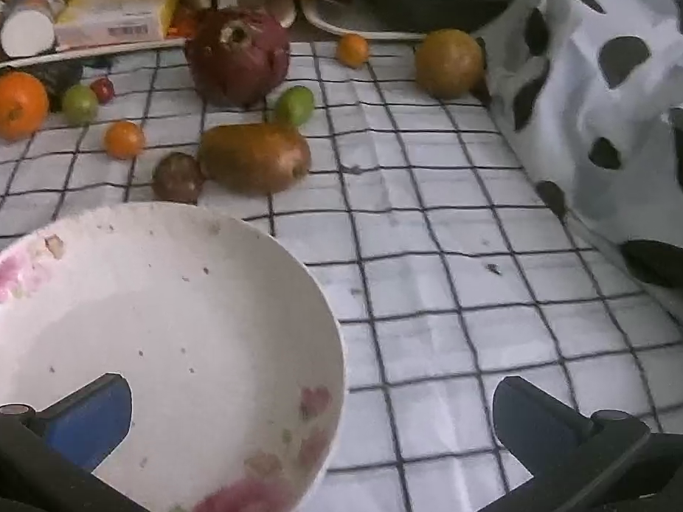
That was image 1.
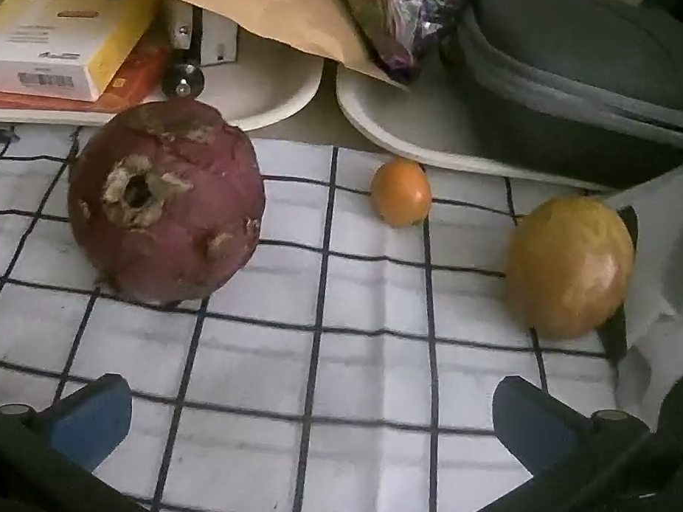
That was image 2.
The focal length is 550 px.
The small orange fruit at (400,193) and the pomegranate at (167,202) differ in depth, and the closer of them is the pomegranate.
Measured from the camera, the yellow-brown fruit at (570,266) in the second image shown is 195 mm away.
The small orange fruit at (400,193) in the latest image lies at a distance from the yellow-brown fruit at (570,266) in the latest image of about 82 mm.
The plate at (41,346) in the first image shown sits 254 mm from the camera.
